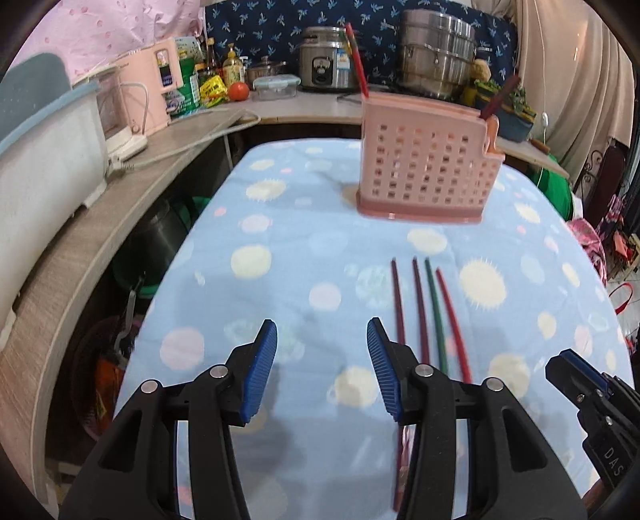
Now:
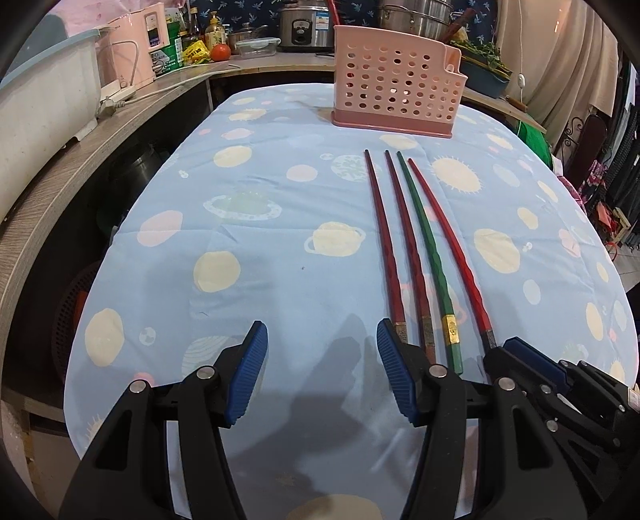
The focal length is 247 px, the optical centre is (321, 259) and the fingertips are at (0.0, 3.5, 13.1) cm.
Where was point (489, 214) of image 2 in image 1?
[509, 331]
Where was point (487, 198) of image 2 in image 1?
[510, 309]
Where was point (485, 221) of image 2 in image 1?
[503, 342]
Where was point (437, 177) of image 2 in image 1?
[464, 292]
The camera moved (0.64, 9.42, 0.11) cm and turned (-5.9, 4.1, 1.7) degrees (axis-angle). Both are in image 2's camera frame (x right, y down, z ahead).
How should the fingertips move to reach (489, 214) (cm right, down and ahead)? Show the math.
In image 1: (509, 331)
Lens distortion: too large to triangulate
Depth by eye: about 20.4 cm
Right of the camera: about 17.1 cm
Down from the camera: about -4.6 cm
Offset = (right, down, depth) - fingertips = (17.1, -4.6, 20.4) - (0.0, 3.5, 13.1) = (17.1, -8.1, 7.3) cm
Between the fingers? no
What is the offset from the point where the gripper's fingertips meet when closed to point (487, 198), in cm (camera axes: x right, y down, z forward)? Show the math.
In image 1: (510, 309)
Lens distortion: too large to triangulate
Depth by eye: about 21.9 cm
Right of the camera: about 18.3 cm
Down from the camera: about -6.7 cm
Offset = (right, down, depth) - fingertips = (18.3, -6.7, 21.9) - (0.0, 3.5, 13.1) = (18.3, -10.2, 8.8) cm
Between the fingers? no
